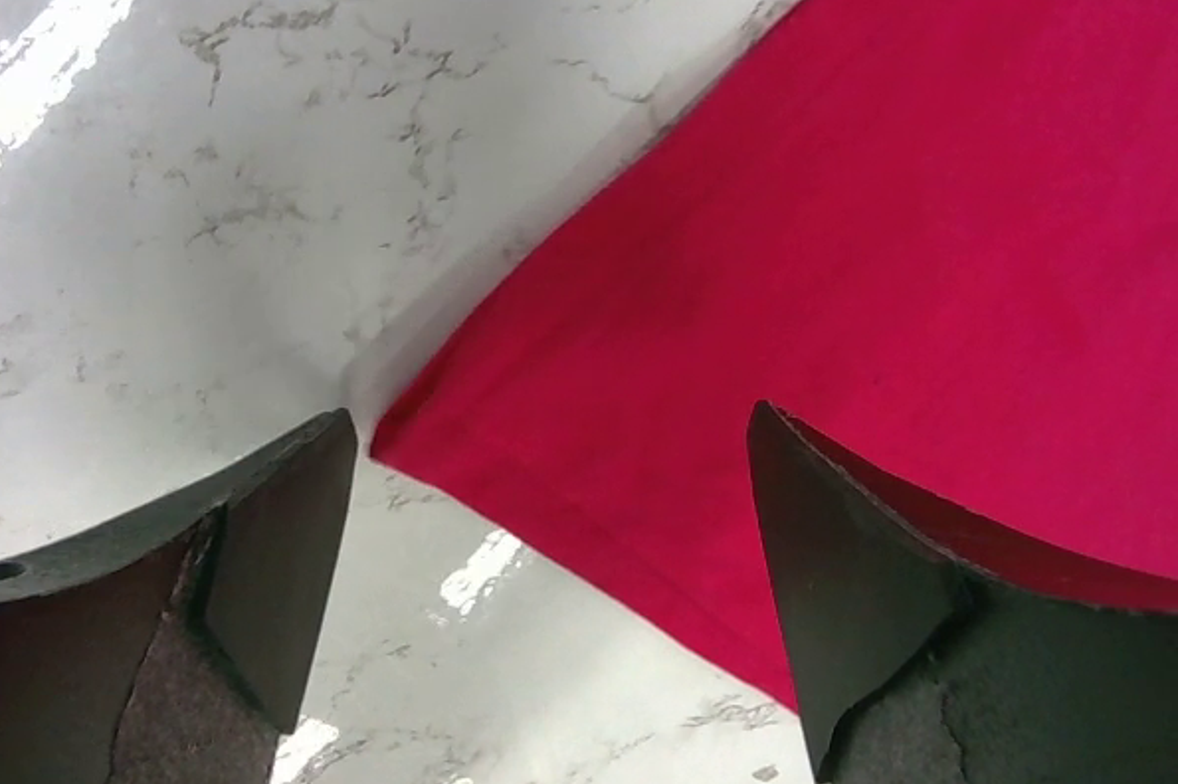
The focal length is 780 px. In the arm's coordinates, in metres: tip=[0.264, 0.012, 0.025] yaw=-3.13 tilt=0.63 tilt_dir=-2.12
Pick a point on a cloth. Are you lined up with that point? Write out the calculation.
Cloth: pixel (903, 236)
Going straight down, the gripper lands at: (521, 398)
Offset right in the image ≈ 0.095 m
Offset up in the image ≈ 0.026 m
Image right, in the arm's axes = (cos(yaw), sin(yaw)) = (cos(-3.13), sin(-3.13)) = (-1.000, -0.012)
Image up, in the arm's axes = (-sin(yaw), cos(yaw)) = (0.012, -1.000)
Move = offset right × image right + offset up × image up = 0.095 × (-1.000, -0.012) + 0.026 × (0.012, -1.000) = (-0.095, -0.027) m
Goal = tip + move = (0.264, 0.012) + (-0.095, -0.027) = (0.169, -0.015) m
Distance to move = √((-0.095)² + (-0.027)²) = 0.099 m
Lined up (within 0.02 m)? 0.099 ≥ 0.02, so no
